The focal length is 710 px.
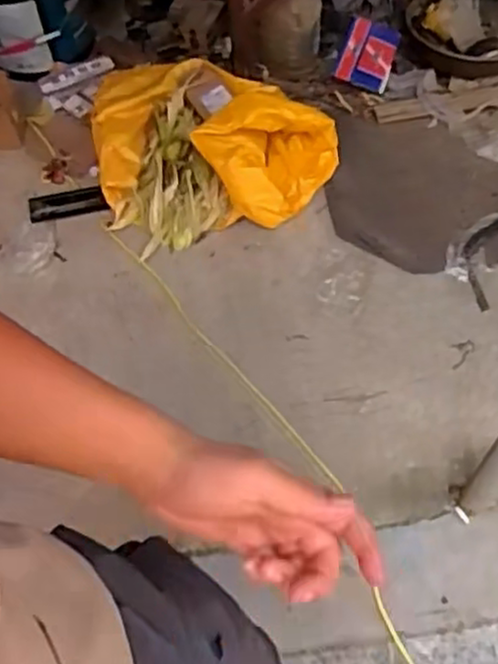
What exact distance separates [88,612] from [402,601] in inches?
38.32

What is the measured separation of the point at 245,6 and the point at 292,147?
15.51 inches

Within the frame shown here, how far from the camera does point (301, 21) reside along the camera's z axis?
68.56 inches

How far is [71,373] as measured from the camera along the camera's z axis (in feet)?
1.622

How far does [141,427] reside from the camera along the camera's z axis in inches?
19.03

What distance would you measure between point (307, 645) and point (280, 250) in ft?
2.833

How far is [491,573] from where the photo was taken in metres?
1.417

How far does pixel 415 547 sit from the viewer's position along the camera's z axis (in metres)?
1.439

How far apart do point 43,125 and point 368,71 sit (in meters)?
0.914

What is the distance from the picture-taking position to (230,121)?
1675mm

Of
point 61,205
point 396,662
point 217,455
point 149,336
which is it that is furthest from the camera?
point 61,205

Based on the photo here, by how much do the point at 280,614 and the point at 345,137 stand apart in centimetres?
115.6

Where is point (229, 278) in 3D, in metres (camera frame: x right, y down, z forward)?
(-0.046, -0.131, 1.738)

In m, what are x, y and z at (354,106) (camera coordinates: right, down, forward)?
(0.291, -0.620, 1.913)

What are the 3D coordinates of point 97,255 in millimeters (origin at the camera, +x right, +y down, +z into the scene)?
(-370, -188, 1764)

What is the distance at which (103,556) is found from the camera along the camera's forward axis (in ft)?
2.315

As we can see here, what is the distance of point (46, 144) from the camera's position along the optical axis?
76.92 inches

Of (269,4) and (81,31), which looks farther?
(81,31)

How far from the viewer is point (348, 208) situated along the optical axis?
5.778 feet

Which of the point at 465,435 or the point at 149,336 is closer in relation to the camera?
the point at 465,435

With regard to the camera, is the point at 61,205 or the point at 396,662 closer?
the point at 396,662

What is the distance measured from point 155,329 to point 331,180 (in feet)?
1.891

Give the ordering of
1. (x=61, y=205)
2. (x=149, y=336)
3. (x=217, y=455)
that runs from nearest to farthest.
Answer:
(x=217, y=455) < (x=149, y=336) < (x=61, y=205)
